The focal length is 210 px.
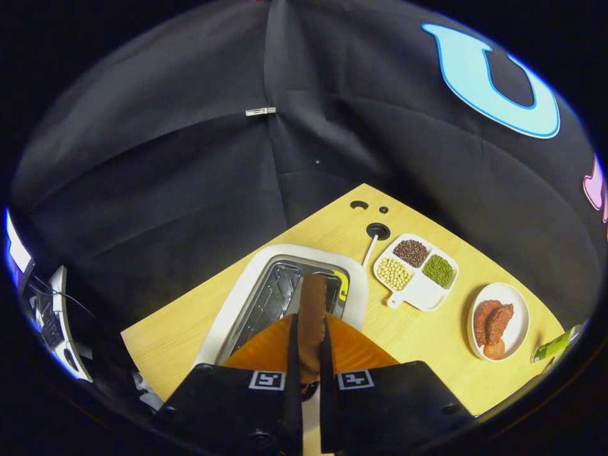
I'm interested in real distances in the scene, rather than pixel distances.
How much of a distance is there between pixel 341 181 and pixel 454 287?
56.6 cm

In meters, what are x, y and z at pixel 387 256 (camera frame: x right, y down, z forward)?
(0.168, 0.064, 0.388)

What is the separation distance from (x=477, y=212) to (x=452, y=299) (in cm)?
26.5

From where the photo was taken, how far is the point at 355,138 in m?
0.59

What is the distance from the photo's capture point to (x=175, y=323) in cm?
29.5

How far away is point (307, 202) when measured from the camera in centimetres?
91.0

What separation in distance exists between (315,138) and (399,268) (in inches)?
23.44

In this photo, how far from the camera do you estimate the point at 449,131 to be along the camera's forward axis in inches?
13.47

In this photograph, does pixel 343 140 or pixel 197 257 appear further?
pixel 197 257

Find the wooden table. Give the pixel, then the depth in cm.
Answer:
(427, 335), 26.5 cm

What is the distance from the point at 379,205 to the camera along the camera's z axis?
1.782ft

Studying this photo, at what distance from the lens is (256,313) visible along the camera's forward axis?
183 millimetres

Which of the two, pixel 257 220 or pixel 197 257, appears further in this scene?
pixel 257 220

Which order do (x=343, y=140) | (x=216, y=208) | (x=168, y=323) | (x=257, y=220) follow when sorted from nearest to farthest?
1. (x=168, y=323)
2. (x=343, y=140)
3. (x=216, y=208)
4. (x=257, y=220)

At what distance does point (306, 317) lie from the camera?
0.388 ft

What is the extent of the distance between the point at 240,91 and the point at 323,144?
393mm

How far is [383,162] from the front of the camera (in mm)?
563

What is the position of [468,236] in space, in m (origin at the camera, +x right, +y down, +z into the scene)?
(0.447, 0.021, 0.438)
